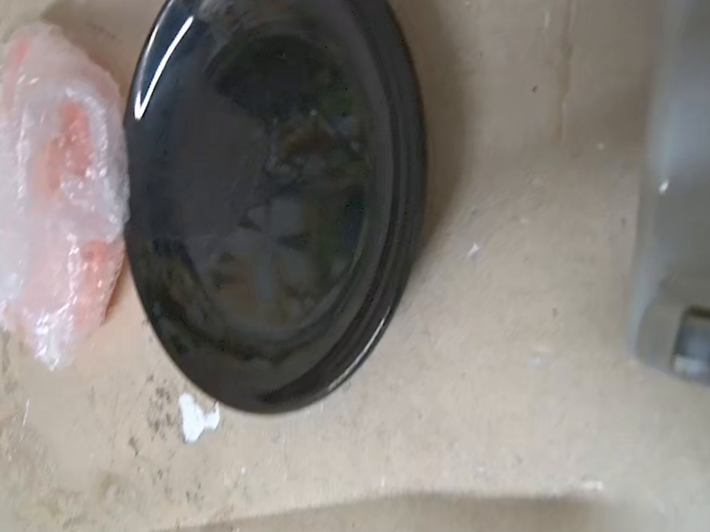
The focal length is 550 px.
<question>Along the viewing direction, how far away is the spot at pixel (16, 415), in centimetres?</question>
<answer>37.4 cm</answer>
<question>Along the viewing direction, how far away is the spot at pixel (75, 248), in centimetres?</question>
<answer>23.4 cm</answer>
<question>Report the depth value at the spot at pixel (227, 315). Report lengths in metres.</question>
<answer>0.208 m</answer>
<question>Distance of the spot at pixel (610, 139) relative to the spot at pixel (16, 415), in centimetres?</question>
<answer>40.6 cm</answer>
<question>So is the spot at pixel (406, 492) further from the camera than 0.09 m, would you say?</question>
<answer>yes</answer>
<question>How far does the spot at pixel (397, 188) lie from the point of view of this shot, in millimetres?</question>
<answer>161 mm</answer>
